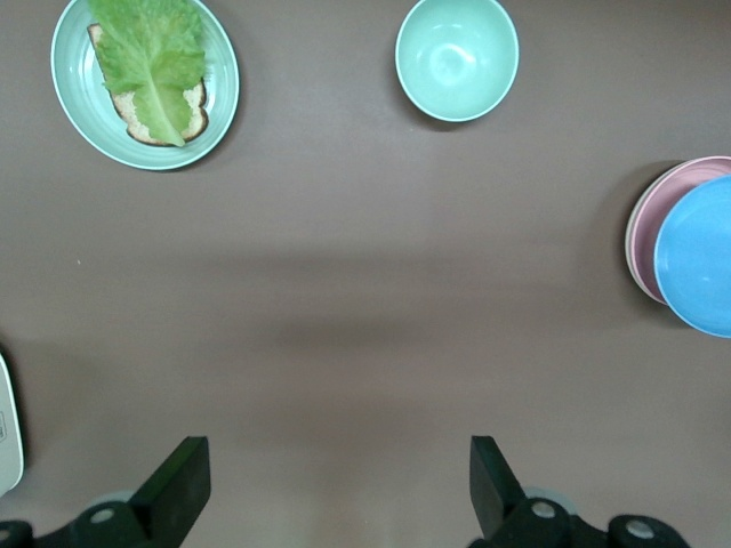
[request] Kindly provide the distance between the surface at [278, 396] and the surface at [370, 97]. Answer in millimeters. Digits only.
[reply] 407
[request] What distance separates the surface at [278, 396] from the camera? Answer in millimeters. Digits only.
[reply] 607
[request] depth check: the surface at [111, 530] vs the surface at [46, 380], which is farther
[reply] surface at [46, 380]
[request] The surface at [219, 417] is how far from the surface at [111, 530]? Answer in millimeters. Digits only.
[reply] 550
[request] is the surface at [219, 417] closer than 300 mm to the camera
True or false?
[reply] false
[request] Depth estimate for the surface at [524, 524], please. Answer in millimeters. Digits only.
[reply] 99
